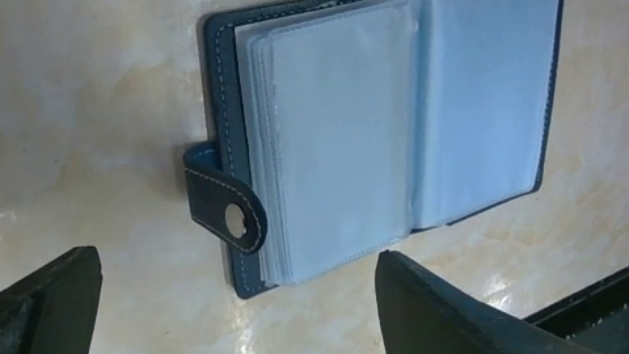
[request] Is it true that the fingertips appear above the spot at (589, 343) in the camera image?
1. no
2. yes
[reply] 2.
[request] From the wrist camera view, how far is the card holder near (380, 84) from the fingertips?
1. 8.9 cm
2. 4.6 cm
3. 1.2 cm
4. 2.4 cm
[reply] 1.
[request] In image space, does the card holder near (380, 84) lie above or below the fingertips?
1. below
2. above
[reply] 2.
